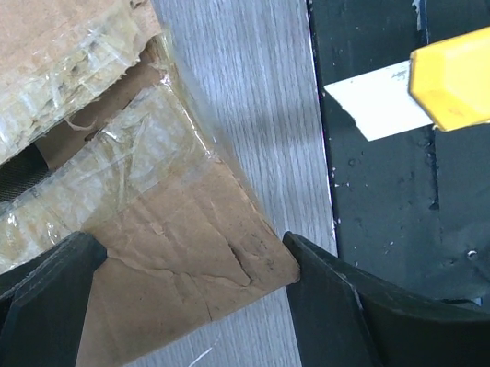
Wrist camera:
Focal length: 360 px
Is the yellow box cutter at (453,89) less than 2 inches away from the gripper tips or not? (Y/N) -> N
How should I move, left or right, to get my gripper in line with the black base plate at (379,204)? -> Right
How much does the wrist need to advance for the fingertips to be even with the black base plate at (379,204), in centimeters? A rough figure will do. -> Around 6 centimeters
